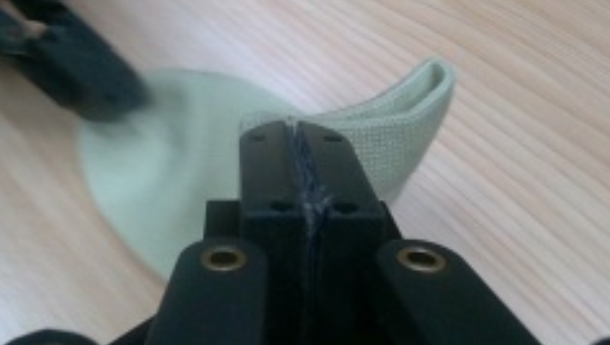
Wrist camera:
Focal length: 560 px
Determine the distance from the ribbed cuff at x=384, y=127 to the surface at x=104, y=160. In cm, please. Answer: Approximately 9.7 centimeters.
what depth is the ribbed cuff at x=384, y=127 at
In cm, please. Answer: It's 15.8 centimeters away.
Determine whether the surface at x=158, y=274 or the surface at x=562, y=114 is closer to the camera. Answer: The surface at x=158, y=274, it seems.
What's the depth to the surface at x=57, y=248 (cm)? Answer: Roughly 17.6 centimeters from the viewpoint.
